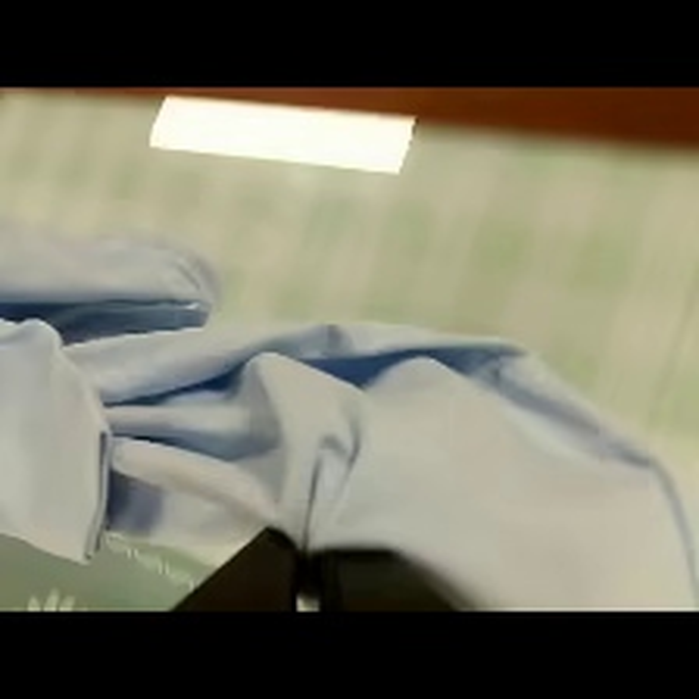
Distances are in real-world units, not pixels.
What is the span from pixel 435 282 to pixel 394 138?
0.447 ft

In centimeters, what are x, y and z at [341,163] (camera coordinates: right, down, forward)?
(3.2, -18.7, 59.5)

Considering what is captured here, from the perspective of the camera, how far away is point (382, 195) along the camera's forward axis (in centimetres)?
55.9

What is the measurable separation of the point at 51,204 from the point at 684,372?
1.871ft

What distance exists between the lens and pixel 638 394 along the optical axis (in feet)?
1.53

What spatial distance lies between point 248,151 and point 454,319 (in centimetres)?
25.6

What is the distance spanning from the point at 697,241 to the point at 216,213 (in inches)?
14.37

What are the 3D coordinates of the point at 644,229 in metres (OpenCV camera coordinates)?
(0.226, -0.106, 0.476)

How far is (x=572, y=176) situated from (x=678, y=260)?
0.304ft

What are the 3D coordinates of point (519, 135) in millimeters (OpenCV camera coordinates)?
(160, -187, 529)

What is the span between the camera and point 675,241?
0.47 metres

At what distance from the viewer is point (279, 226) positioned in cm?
58.9

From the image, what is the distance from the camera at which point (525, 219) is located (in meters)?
0.51

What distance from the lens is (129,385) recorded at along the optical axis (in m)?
0.39

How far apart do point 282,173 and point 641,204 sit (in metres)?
0.28

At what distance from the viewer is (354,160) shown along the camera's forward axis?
593 millimetres

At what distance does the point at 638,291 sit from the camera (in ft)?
1.55

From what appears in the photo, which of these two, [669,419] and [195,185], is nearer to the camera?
[669,419]

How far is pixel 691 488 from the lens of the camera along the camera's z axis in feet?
1.42
